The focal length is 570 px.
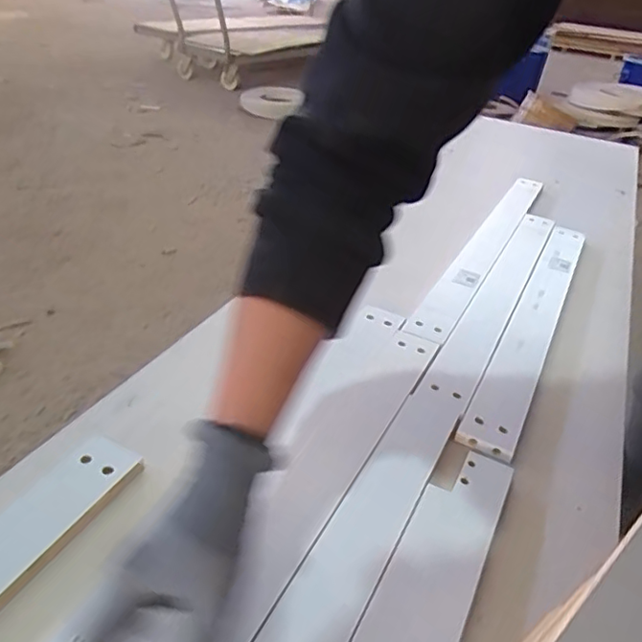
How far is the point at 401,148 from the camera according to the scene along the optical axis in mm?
374

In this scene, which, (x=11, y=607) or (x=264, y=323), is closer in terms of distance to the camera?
(x=264, y=323)

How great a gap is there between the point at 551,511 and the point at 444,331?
32.5 cm

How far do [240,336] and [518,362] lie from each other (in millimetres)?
557

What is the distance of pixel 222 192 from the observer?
2.123 m

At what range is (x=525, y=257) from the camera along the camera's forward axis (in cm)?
115.7

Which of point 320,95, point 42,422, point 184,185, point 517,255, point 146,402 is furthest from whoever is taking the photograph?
point 184,185

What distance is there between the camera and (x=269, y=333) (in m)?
0.392

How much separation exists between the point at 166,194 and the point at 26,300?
78.0cm

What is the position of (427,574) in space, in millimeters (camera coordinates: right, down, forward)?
(98, 234, 526)

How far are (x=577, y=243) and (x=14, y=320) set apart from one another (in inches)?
49.68

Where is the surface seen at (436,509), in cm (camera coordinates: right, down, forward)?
(12.0, 19.6, 59.3)

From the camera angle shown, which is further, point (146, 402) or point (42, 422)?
point (42, 422)

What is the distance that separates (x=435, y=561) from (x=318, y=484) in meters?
0.139

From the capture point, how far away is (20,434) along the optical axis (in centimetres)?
99.8

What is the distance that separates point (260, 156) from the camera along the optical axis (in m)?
2.478

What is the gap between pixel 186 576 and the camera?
0.350 metres

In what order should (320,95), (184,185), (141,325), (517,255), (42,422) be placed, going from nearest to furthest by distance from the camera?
(320,95) → (42,422) → (517,255) → (141,325) → (184,185)

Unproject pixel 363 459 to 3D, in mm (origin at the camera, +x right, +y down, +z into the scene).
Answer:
(47, 154, 636)

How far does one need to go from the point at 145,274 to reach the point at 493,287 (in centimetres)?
95.3

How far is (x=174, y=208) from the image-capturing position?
6.398 ft

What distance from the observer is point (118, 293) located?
4.736ft

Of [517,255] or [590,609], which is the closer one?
[590,609]
